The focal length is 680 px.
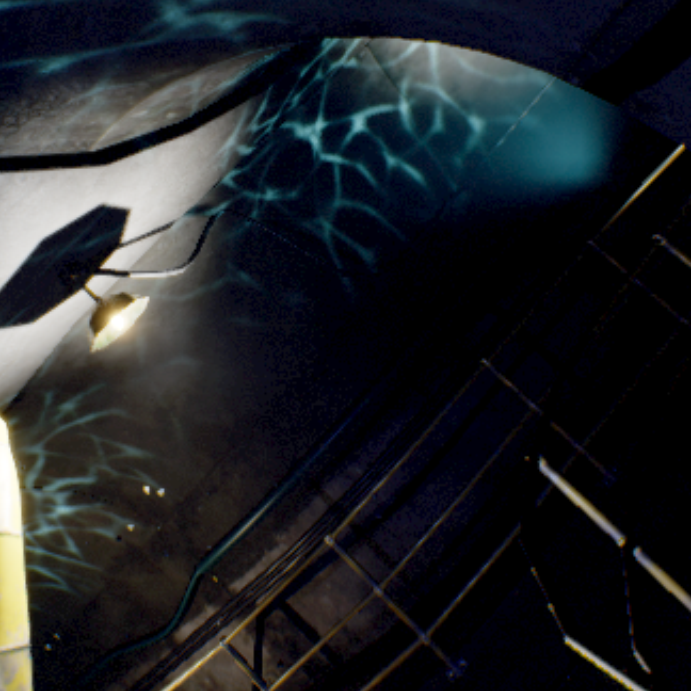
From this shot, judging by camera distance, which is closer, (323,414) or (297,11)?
(297,11)

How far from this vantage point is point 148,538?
777cm

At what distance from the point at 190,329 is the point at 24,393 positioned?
1528 millimetres

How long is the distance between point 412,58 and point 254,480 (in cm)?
444

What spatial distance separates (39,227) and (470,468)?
4.90 m

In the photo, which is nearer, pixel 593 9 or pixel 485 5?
pixel 593 9

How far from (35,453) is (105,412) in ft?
2.65

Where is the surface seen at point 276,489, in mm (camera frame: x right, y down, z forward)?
(-725, 1358, 6946)

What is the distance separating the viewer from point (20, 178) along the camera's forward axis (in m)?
2.92

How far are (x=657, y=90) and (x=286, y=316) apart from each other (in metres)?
4.89

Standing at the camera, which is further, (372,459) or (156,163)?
(372,459)

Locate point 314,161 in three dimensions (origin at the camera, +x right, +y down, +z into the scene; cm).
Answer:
(-31, -176, 628)

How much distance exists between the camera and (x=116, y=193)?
3876 millimetres

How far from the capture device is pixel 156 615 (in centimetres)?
834

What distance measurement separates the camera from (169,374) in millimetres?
6440

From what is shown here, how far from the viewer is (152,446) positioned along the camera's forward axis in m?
6.88

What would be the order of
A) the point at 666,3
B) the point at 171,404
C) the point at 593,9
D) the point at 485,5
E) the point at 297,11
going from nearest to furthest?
the point at 666,3 → the point at 593,9 → the point at 485,5 → the point at 297,11 → the point at 171,404

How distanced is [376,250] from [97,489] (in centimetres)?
386

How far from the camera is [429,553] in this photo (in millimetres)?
6986

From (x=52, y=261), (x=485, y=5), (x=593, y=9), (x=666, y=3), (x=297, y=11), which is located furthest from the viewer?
(x=52, y=261)

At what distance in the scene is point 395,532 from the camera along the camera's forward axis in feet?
23.0

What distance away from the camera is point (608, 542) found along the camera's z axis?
19.8ft

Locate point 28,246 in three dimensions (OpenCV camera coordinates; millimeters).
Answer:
(-1735, -537, 3507)
